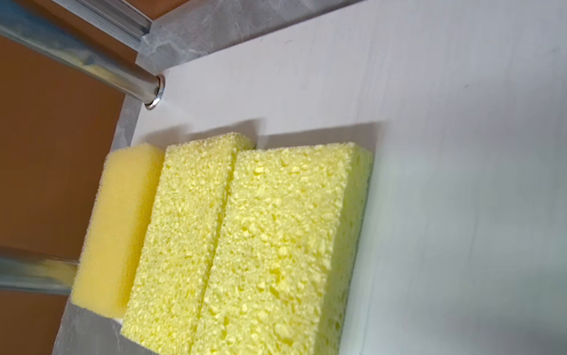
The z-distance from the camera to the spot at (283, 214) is 17 cm.
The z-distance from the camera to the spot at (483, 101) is 14 cm.
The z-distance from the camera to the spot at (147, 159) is 26 cm.
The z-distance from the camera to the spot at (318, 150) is 17 cm.
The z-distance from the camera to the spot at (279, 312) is 16 cm.
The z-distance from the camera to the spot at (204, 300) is 19 cm.
